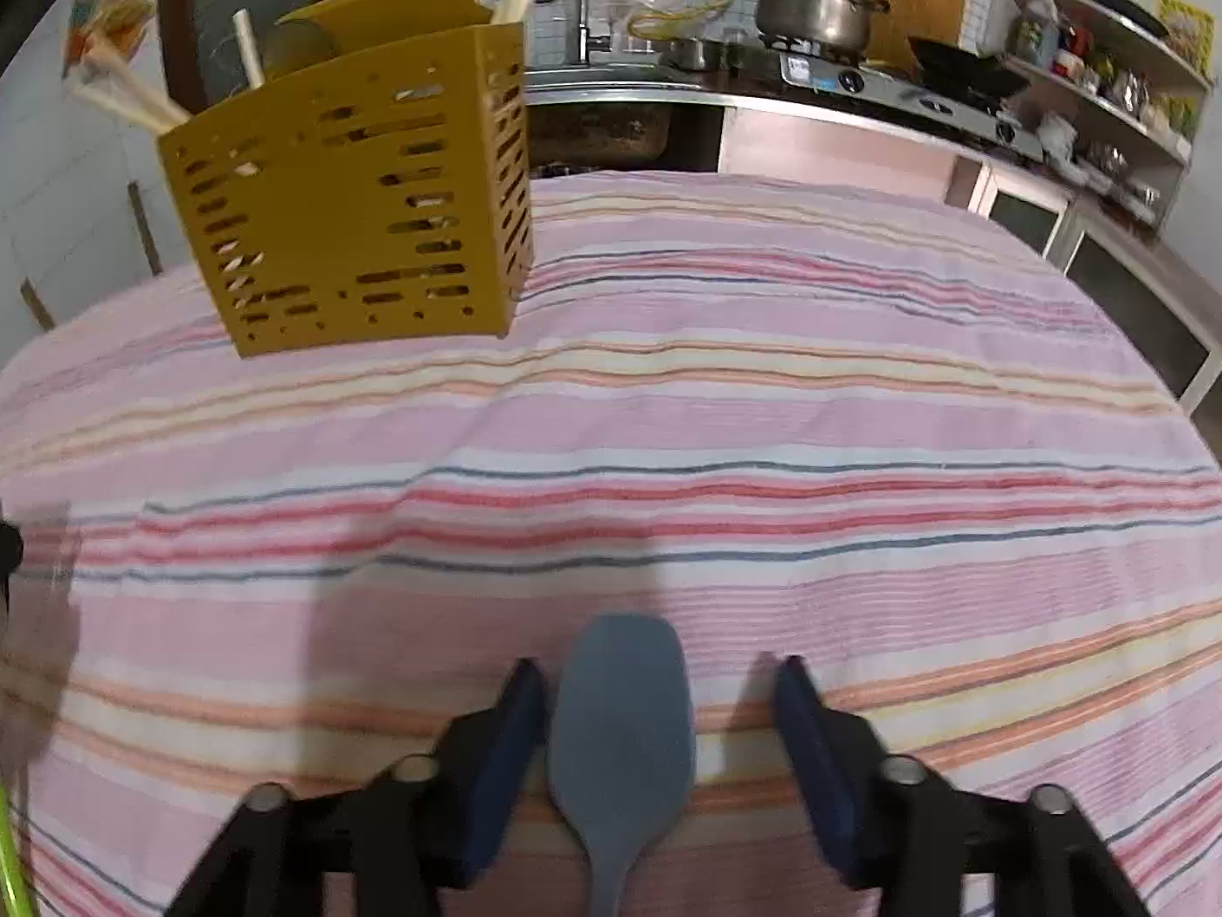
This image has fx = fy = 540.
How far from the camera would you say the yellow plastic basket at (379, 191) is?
14.8 cm
